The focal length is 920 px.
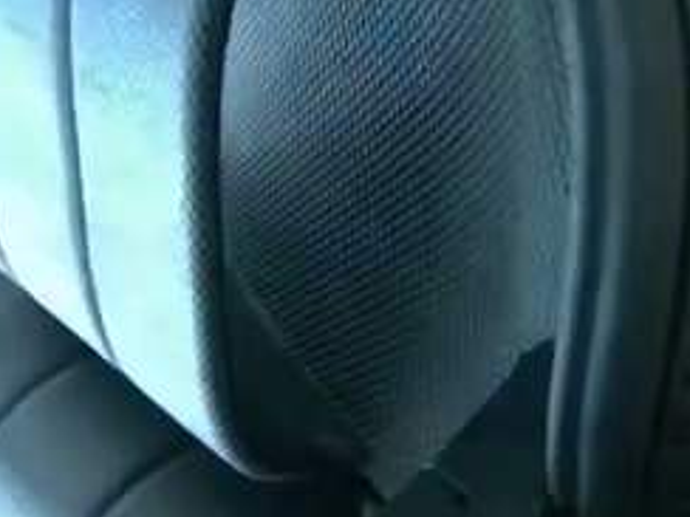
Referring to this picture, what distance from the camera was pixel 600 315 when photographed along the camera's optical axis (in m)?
0.07

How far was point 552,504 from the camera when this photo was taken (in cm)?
7.4

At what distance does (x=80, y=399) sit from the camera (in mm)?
153

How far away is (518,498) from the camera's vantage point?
0.07m

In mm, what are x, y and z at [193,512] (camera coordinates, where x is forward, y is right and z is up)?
(139, -21, -36)

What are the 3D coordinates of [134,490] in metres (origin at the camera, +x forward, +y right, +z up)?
(0.144, -0.030, -0.034)

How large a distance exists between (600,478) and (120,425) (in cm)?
9.5

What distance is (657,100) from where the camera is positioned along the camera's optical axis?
0.07 m

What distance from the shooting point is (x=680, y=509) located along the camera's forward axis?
73 mm

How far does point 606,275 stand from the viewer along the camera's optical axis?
0.229 feet

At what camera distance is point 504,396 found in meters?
0.09
